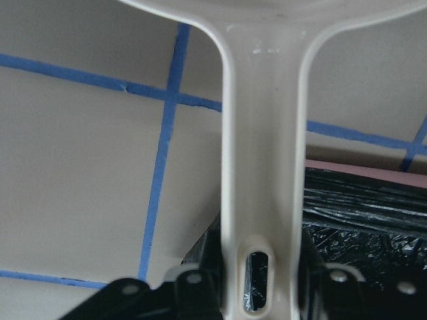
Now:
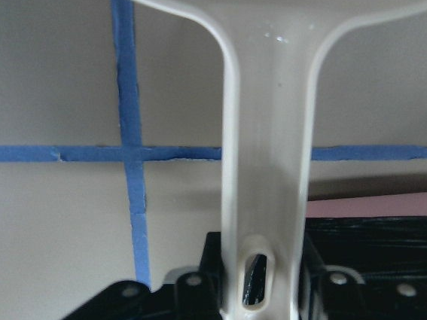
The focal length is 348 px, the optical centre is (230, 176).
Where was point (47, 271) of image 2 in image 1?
[93, 169]
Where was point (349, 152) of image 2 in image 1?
[313, 126]
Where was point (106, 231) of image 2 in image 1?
[141, 148]
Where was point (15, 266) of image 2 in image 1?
[73, 160]
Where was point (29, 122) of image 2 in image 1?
[112, 61]
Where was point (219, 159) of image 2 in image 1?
hidden
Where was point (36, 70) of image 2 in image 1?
[126, 29]
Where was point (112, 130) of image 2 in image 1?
[162, 78]
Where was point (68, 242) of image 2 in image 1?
[114, 151]
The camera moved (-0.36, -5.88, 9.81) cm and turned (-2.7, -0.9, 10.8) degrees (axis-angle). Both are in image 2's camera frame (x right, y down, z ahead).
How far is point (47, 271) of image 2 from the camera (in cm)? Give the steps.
Same point in image 1: (93, 169)
Lens distortion: small
Corrected for the turn = (93, 169) rotated by (2.7, 0.9, -10.8) degrees = (99, 178)
Disparity in y = 178 - 271 = -93 px
Pixels from centre = 178 - 176 = 2 px
Depth = (focal length * move down - pixels from centre * move ahead) / disparity = (348 * (-5.88) - 2 * 9.81) / (-93) = (-2046.24 - 19.62) / (-93) = -2065.86 / (-93) = 22.2 cm
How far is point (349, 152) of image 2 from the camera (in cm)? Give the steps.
Same point in image 1: (313, 126)
Lens distortion: small
Corrected for the turn = (313, 126) rotated by (2.7, 0.9, -10.8) degrees = (307, 94)
Disparity in y = 94 - 152 = -58 px
Pixels from centre = 94 - 176 = -82 px
Depth = (focal length * move down - pixels from centre * move ahead) / disparity = (348 * (-5.88) - (-82) * 9.81) / (-58) = (-2046.24 - (-804.42)) / (-58) = -1241.82 / (-58) = 21.4 cm
